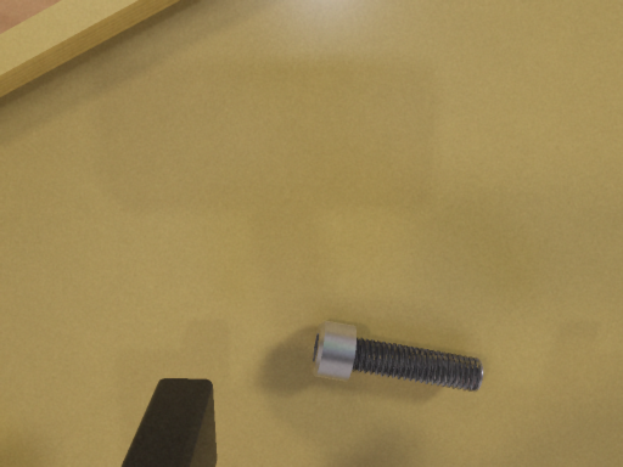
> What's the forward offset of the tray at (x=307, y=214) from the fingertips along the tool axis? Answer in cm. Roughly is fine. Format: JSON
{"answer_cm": 4}
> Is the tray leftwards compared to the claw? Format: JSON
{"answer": true}
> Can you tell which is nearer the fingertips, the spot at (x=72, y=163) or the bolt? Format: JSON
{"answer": "bolt"}
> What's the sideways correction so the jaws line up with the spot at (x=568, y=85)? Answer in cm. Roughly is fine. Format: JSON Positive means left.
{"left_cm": -3}
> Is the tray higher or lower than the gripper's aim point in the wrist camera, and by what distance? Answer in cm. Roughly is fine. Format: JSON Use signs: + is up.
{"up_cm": 3}
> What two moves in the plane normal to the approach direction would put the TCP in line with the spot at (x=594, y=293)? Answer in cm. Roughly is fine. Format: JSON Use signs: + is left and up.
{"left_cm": -4, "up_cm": 1}
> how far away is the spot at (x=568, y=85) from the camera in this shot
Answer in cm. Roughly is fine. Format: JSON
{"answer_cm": 12}
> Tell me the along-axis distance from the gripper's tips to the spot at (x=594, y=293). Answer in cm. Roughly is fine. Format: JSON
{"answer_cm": 4}
